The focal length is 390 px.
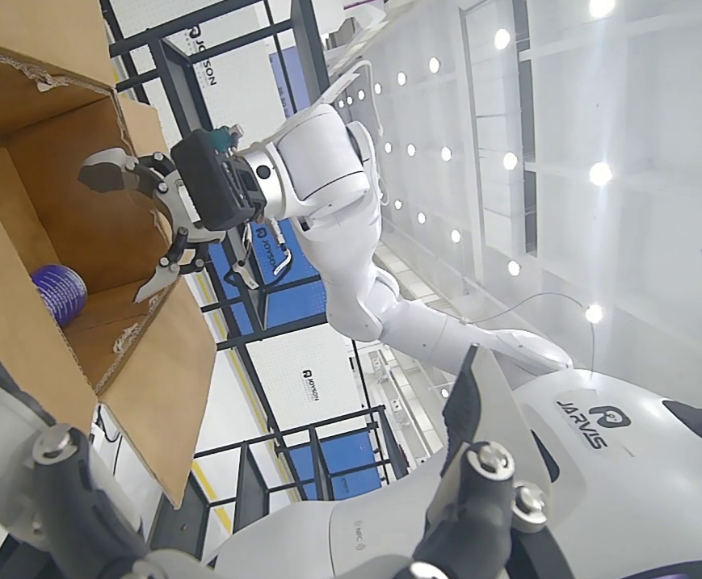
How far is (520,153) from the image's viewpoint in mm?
5621

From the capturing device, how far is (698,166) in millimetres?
4232

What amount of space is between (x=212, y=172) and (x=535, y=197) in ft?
19.85

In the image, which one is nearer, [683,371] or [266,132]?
[266,132]

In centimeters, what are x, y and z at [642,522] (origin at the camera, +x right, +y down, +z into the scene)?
(23.6, 18.6, 31.8)

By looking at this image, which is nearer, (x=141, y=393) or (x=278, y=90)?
(x=141, y=393)

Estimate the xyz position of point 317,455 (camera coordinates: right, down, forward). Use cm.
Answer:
(-13.7, 72.2, 162.9)

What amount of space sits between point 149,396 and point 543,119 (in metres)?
5.99

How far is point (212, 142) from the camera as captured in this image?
0.901ft

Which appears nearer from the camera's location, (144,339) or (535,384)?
(144,339)

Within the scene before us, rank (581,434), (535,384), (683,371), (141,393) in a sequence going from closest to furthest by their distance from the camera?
1. (141,393)
2. (581,434)
3. (535,384)
4. (683,371)

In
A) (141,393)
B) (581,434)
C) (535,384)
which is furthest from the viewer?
(535,384)

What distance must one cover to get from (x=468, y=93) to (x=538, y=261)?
2477 mm

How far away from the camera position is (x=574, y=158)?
5146 millimetres

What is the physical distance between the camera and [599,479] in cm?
35.4

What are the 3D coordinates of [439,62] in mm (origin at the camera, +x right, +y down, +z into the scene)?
(1226, -3178, 5977)

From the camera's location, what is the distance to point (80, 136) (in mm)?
431

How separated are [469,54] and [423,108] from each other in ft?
3.36

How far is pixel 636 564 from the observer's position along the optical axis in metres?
0.30

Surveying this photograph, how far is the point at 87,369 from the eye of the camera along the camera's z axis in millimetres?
264

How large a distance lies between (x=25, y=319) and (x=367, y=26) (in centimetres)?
677.9

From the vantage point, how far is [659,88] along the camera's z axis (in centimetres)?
431.5

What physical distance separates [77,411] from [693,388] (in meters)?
6.05
